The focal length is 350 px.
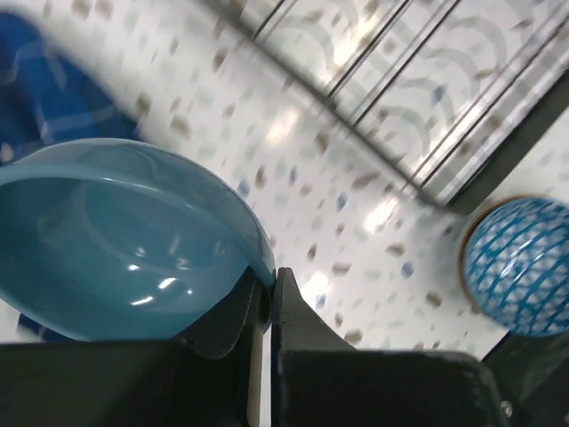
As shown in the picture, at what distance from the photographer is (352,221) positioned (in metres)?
0.369

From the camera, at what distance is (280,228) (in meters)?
0.370

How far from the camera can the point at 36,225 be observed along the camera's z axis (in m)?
0.140

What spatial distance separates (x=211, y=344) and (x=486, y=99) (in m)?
0.387

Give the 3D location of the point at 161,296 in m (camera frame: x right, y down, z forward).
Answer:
(-0.064, 0.040, 0.172)

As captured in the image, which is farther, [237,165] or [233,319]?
[237,165]

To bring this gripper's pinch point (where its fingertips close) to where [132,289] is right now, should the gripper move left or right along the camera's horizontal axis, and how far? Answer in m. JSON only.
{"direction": "left", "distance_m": 0.069}

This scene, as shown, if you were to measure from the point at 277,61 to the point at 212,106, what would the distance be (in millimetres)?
81

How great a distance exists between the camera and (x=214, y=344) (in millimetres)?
71

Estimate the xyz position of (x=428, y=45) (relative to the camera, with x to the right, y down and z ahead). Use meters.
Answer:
(0.139, -0.173, 0.347)

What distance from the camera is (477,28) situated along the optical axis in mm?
345

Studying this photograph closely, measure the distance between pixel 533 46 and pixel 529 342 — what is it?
0.315 m

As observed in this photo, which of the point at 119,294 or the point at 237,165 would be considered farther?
the point at 237,165

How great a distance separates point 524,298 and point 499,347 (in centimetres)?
15.3

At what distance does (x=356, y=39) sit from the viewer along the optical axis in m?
0.347

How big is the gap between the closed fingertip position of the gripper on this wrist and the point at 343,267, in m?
0.238

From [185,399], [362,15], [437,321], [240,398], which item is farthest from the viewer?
[437,321]

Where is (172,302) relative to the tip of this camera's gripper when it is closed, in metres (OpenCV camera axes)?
(-0.050, 0.019, 0.024)

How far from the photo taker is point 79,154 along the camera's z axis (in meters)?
0.099

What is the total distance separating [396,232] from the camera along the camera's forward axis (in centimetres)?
37.0

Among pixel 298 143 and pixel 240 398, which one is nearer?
pixel 240 398

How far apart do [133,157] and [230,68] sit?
28.0cm

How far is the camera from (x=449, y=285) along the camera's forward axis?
377 millimetres

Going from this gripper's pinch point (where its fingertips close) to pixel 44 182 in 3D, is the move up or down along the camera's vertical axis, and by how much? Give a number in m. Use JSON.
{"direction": "up", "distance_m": 0.037}

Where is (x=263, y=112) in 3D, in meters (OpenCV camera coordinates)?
(-0.027, -0.106, 0.355)

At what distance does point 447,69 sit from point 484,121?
65 millimetres

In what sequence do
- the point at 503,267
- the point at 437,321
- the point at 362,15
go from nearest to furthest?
the point at 503,267 → the point at 362,15 → the point at 437,321
